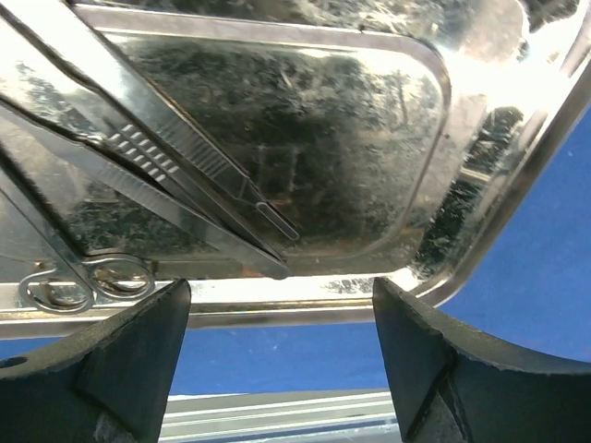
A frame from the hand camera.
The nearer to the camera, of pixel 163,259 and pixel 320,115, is pixel 320,115.
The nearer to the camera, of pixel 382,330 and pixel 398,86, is pixel 398,86.
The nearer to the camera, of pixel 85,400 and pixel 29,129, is pixel 85,400.
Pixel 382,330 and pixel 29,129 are 13.1 cm apart.
